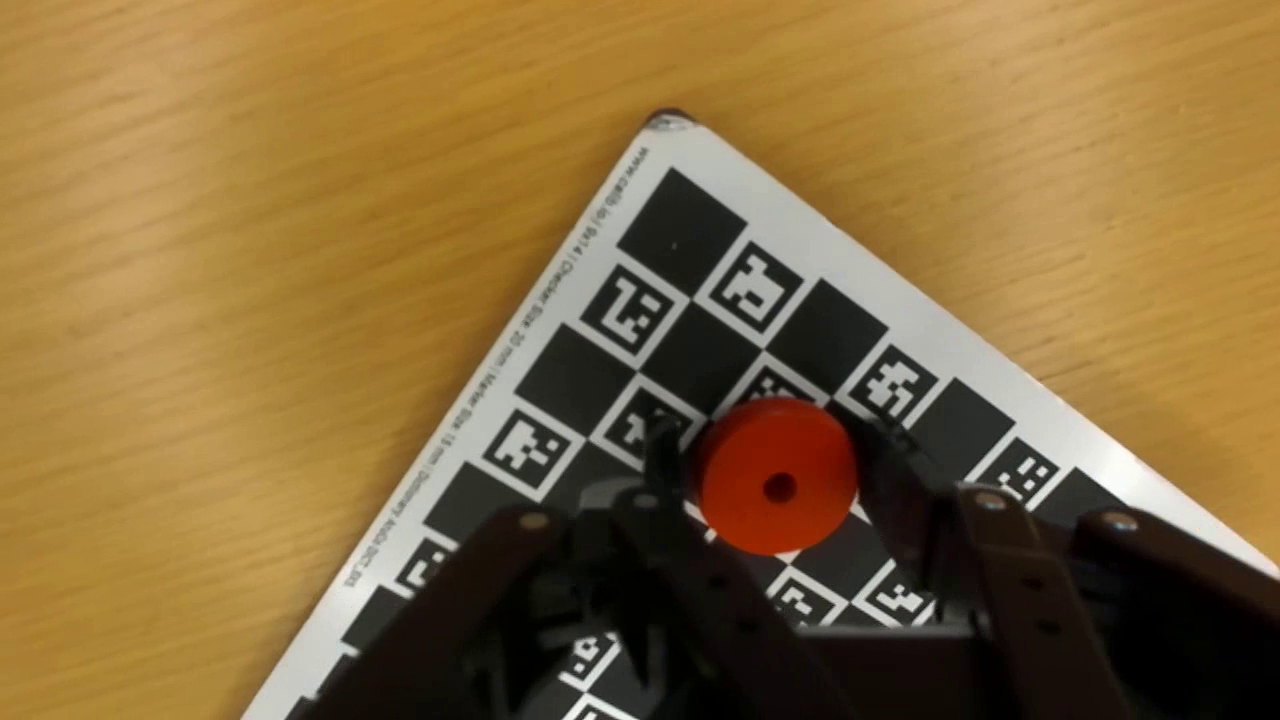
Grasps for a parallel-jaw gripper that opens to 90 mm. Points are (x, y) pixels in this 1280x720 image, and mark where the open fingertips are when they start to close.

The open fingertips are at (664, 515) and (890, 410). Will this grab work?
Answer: Yes

